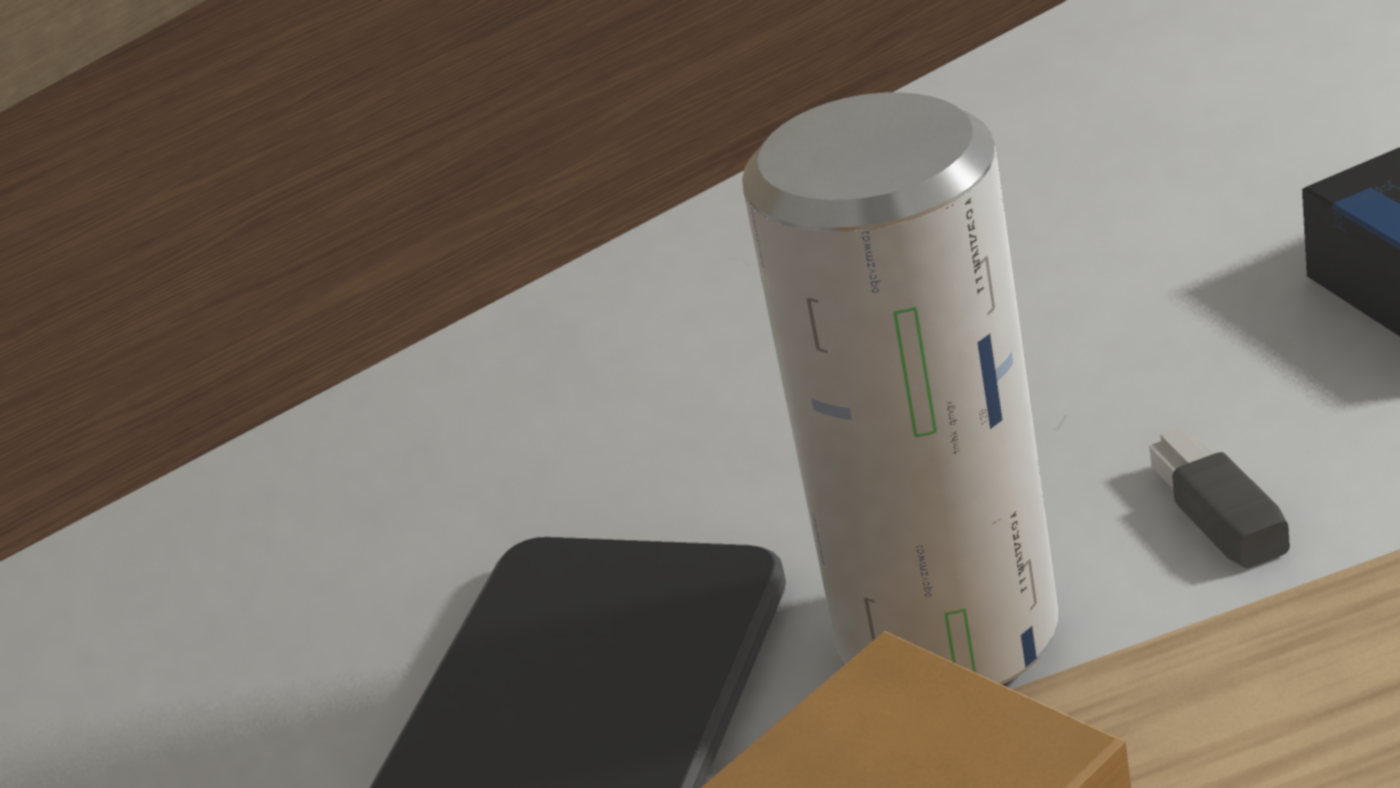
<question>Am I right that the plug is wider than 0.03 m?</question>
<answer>No</answer>
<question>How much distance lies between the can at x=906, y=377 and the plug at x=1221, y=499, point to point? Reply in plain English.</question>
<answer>As the crow flies, the can at x=906, y=377 to the plug at x=1221, y=499 is 0.118 m.</answer>
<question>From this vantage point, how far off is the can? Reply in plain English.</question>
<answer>The can sits 0.495 m from the camera.</answer>
